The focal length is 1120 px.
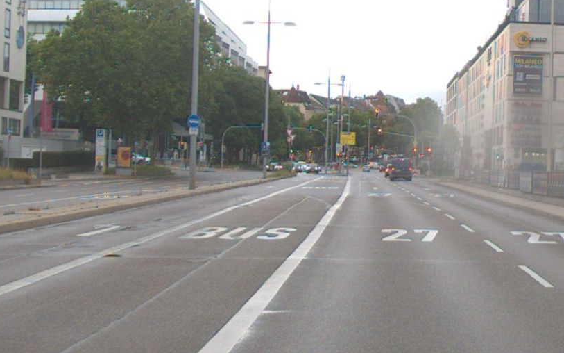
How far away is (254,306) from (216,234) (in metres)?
12.2

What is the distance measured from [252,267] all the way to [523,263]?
426 centimetres

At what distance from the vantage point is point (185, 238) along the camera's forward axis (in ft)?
74.3

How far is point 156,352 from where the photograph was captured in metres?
9.29

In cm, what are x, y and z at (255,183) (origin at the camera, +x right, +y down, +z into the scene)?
(-173, 43, 7678)

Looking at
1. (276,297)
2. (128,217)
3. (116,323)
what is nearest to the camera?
(116,323)

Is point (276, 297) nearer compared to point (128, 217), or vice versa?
point (276, 297)

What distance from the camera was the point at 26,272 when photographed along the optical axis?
15.8 metres

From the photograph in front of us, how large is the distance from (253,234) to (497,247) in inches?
224

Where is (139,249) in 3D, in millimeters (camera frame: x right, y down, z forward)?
(-2407, 1190, 19661)

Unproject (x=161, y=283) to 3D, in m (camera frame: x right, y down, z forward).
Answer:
(-1.53, 1.31, 14.77)

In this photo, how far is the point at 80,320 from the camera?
37.1 feet

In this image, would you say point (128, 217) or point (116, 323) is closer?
point (116, 323)

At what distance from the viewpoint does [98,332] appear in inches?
413

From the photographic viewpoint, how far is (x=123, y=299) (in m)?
13.0

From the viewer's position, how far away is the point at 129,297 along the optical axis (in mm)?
13091

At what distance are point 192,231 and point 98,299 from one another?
11942 millimetres

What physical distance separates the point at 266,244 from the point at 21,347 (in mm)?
11387

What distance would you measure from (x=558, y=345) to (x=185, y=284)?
20.3 feet

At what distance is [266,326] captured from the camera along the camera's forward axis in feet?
34.9

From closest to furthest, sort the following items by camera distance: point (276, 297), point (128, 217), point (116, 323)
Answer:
point (116, 323)
point (276, 297)
point (128, 217)

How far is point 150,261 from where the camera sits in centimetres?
1758
